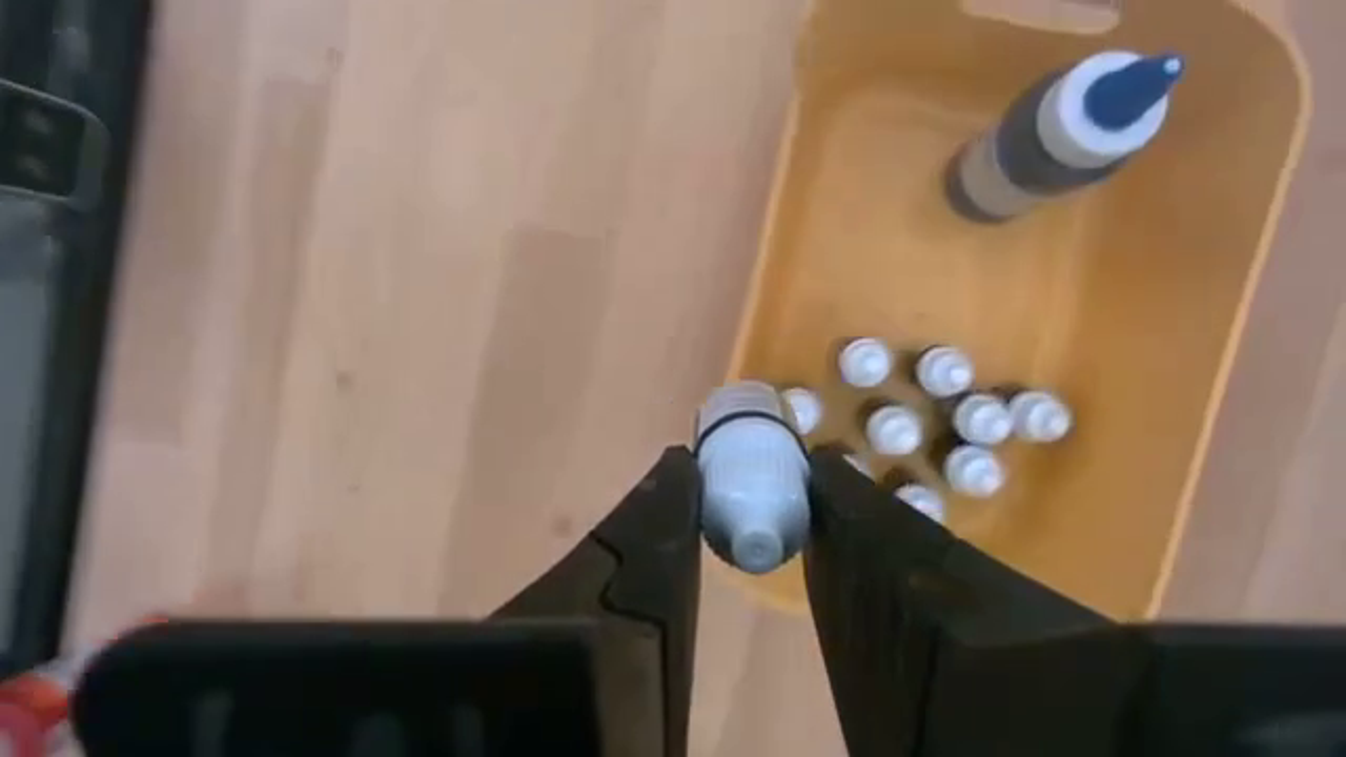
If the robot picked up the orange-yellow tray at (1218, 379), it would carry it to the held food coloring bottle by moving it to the left in the frame.
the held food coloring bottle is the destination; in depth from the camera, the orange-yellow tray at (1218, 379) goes closer
